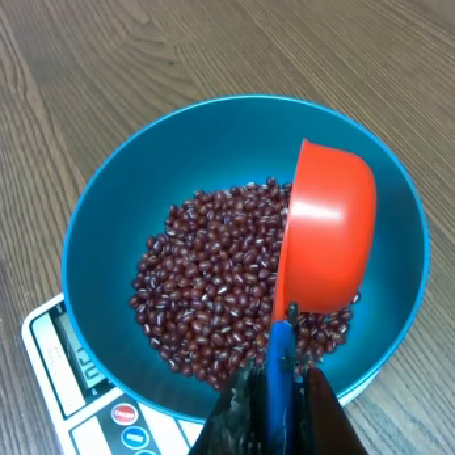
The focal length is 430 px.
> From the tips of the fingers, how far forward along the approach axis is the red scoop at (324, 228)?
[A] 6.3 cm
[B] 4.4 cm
B
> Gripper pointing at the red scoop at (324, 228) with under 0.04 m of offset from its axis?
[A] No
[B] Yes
B
